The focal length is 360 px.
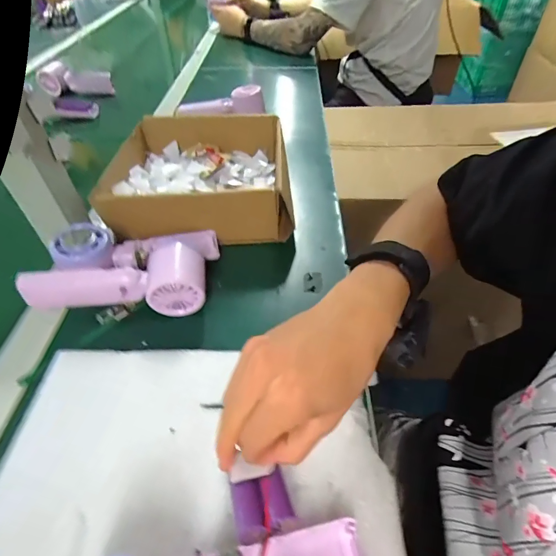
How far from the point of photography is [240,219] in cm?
41.3

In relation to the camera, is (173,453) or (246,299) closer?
(173,453)

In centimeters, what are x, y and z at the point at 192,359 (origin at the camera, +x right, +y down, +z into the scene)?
(-7.5, 7.3, 31.7)

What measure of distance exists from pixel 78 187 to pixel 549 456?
34.20 inches

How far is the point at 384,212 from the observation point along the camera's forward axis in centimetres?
62.1

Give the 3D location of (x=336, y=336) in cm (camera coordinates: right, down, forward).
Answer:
(3.5, 3.5, 21.5)

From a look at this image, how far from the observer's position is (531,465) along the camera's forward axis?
21.4 cm

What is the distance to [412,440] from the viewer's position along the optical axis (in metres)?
0.43

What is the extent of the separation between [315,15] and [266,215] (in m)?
0.75

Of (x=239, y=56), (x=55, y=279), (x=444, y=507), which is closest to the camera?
(x=444, y=507)

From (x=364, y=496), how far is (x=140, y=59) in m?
2.21

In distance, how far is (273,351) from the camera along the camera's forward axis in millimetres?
206

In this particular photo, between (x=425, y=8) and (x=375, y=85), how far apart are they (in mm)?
244

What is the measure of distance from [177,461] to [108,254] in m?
0.22

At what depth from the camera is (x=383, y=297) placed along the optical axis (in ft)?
0.78

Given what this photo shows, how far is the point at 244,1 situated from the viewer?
3.830 ft

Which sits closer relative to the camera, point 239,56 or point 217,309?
point 217,309

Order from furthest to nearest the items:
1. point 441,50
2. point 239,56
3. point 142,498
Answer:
point 441,50
point 239,56
point 142,498

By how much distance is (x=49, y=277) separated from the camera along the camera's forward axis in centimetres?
33.0

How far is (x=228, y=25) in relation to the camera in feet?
3.49

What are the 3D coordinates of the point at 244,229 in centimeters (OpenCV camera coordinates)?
(-3.9, -5.8, 42.3)

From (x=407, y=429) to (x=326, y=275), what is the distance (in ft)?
0.73

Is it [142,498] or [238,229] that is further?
[238,229]
